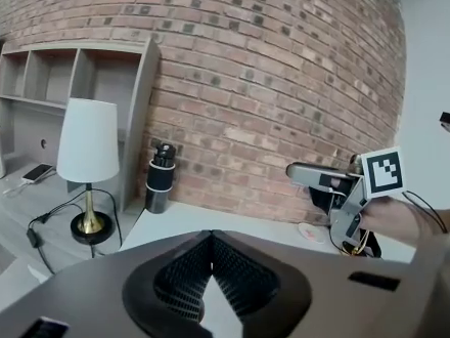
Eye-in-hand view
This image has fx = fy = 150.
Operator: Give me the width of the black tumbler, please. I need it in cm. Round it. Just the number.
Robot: 9
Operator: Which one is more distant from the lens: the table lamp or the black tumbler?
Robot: black tumbler
